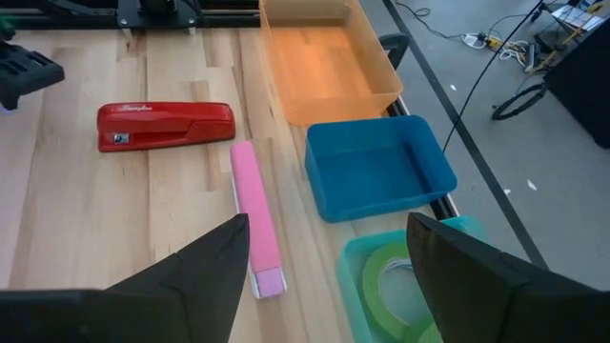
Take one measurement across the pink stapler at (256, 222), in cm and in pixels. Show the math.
Physical size ≈ 17.8 cm
Endpoints: (241, 142), (271, 296)
Size in pixels = √((271 − 241)² + (296 − 142)²) = 157 px
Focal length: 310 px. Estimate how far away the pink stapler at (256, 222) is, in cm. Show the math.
Depth = focal length × physical size / size in pixels = 310 × 17.8 / 157 = 35.1 cm
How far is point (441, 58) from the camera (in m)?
2.041
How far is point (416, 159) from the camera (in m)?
0.478
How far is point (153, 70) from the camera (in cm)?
50.0
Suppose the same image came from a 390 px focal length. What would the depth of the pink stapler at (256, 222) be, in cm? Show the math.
Depth = focal length × physical size / size in pixels = 390 × 17.8 / 157 = 44.2 cm
